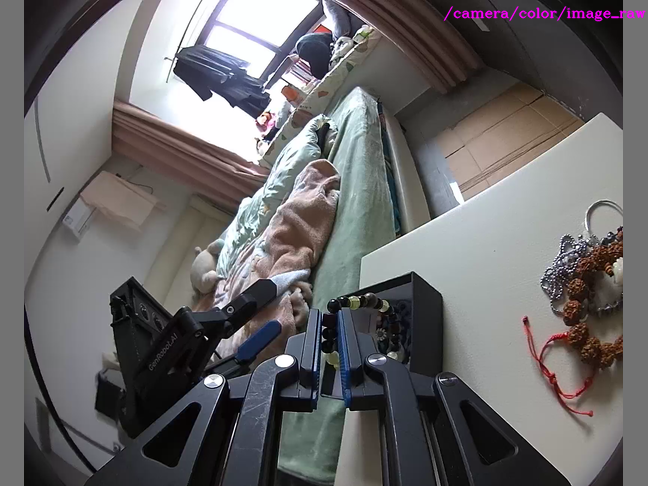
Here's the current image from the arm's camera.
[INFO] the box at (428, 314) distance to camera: 18.3 cm
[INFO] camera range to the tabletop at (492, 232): 19.1 cm
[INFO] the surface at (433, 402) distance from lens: 6.0 cm
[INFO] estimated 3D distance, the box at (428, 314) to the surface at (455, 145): 106.3 cm
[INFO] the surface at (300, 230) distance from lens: 50.5 cm
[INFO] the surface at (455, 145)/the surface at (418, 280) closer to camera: the surface at (418, 280)
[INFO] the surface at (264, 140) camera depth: 203.3 cm
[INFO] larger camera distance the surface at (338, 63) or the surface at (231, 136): the surface at (231, 136)
